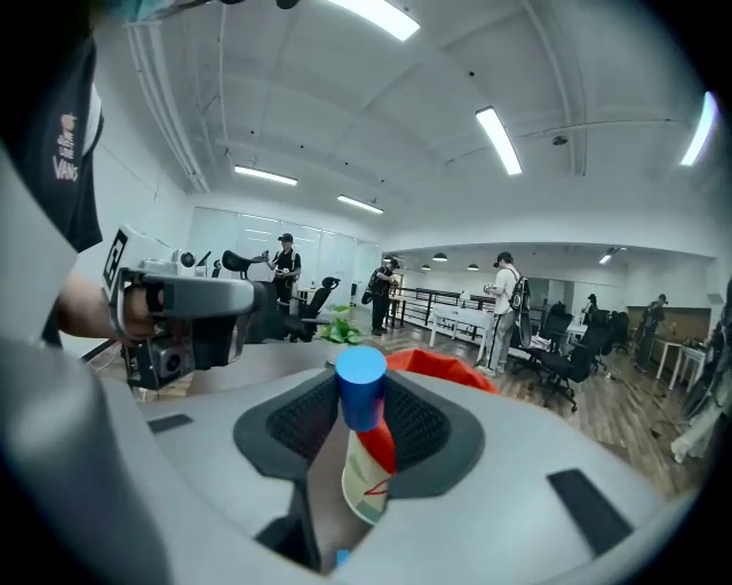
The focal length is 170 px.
- farther from camera (the orange liner at <445, 374> vs the spot at pixel <454, 223>): the spot at pixel <454, 223>
- farthest of the spot at pixel <214, 195> and the spot at pixel <289, 369>: the spot at pixel <214, 195>
- the spot at pixel <468, 243> camera range: 344 cm
- measured depth of the spot at pixel <413, 177>: 369 cm
- the spot at pixel <335, 213> observed depth: 491 cm
